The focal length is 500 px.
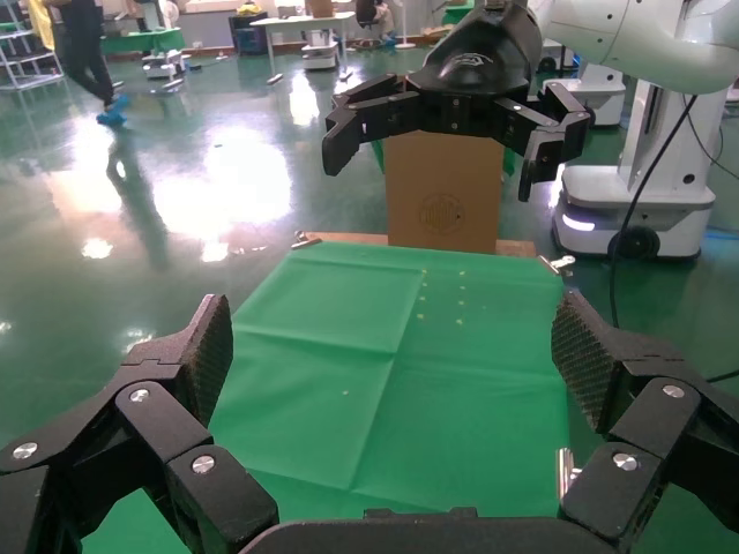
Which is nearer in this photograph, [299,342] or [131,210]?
[299,342]

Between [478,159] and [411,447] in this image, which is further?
[478,159]

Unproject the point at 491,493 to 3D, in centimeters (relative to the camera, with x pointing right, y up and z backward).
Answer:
(14.8, -26.4, -60.9)

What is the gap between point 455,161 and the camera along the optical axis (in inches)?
63.41

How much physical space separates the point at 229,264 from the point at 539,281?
5.679 feet

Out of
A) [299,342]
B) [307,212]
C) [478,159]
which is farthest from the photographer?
[307,212]

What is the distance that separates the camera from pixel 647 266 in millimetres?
2103

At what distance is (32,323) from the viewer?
2.04m

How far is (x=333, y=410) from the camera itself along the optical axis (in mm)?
719

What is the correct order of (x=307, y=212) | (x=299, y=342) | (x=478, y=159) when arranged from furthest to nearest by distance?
(x=307, y=212) > (x=478, y=159) > (x=299, y=342)

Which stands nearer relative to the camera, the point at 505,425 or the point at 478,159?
the point at 505,425

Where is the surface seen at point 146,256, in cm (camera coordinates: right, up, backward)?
(-111.5, 10.0, -248.0)

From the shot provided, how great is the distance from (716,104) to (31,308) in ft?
9.31

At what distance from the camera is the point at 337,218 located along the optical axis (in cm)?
275.6

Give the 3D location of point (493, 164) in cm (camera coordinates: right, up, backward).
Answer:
(39.4, 35.8, -161.0)

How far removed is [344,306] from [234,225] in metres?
1.94

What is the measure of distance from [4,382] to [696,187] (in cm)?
271.8

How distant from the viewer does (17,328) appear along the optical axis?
6.614 ft

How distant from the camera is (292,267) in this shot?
1.05 meters

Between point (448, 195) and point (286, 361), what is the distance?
1042 millimetres

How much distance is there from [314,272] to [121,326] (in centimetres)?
136.2

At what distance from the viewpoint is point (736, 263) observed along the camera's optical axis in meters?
2.11

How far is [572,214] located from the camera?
2170mm
